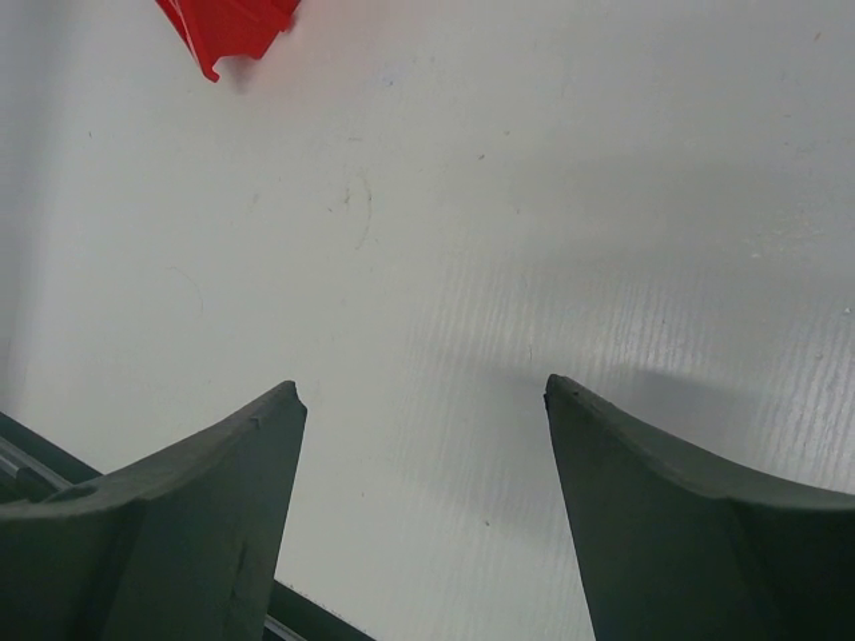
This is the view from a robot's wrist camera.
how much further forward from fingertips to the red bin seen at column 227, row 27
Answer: about 0.264 meters
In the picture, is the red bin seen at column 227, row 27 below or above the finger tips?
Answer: above
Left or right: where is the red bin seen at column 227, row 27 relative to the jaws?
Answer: left
